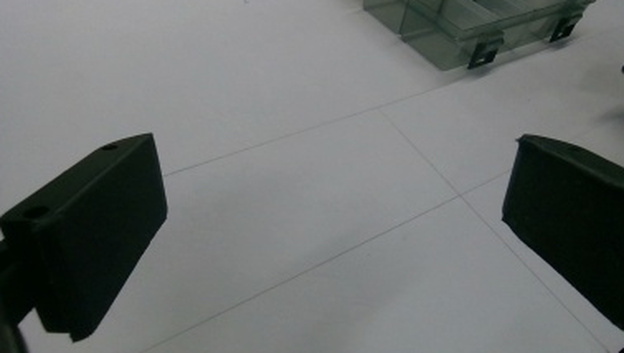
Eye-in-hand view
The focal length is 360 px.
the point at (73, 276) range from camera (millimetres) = 60
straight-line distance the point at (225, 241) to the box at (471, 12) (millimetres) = 290
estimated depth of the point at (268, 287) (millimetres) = 179
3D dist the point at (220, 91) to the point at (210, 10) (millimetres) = 124
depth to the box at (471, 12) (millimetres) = 318
